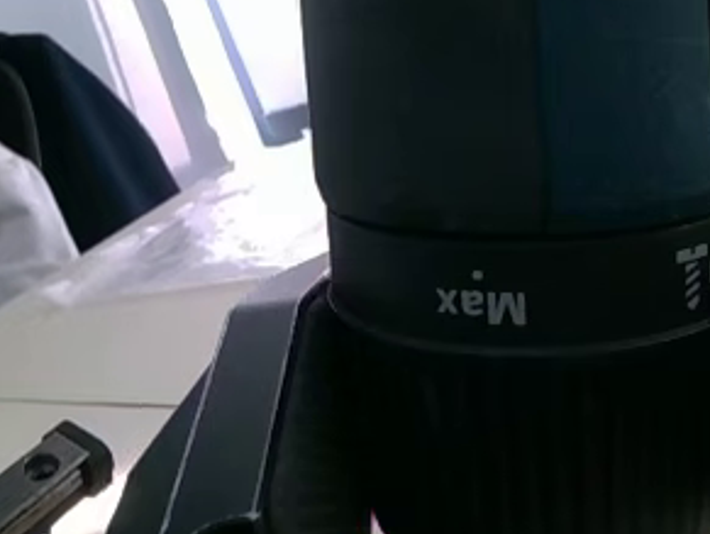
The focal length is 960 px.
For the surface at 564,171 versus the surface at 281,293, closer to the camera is the surface at 564,171.
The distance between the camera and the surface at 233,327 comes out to 8.7 cm.
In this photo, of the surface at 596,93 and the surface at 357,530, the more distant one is the surface at 357,530.
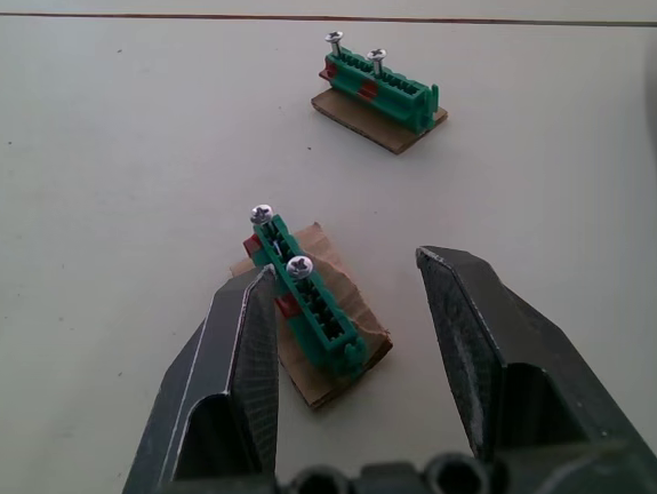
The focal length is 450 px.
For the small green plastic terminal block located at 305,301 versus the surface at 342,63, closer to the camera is the small green plastic terminal block located at 305,301.
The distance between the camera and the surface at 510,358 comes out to 6.2 cm.
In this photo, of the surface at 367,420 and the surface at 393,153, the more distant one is the surface at 393,153.
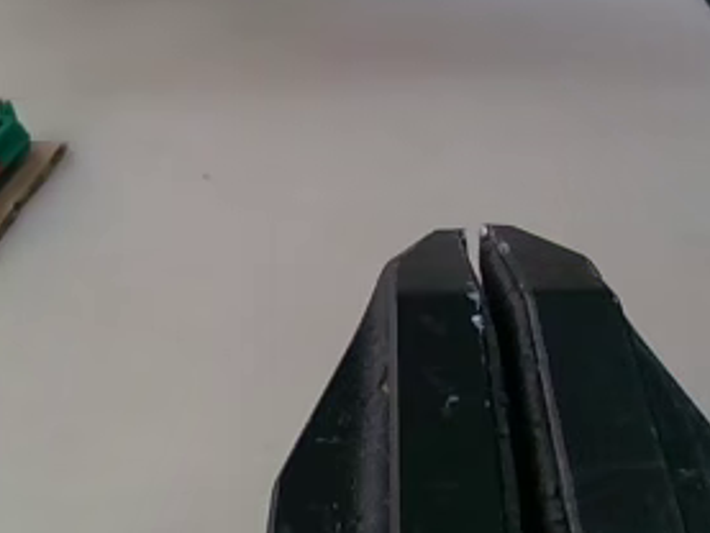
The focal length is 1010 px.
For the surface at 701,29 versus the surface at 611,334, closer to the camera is the surface at 611,334.
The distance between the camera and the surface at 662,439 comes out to 6.8 cm.
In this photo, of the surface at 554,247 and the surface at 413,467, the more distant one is the surface at 554,247.
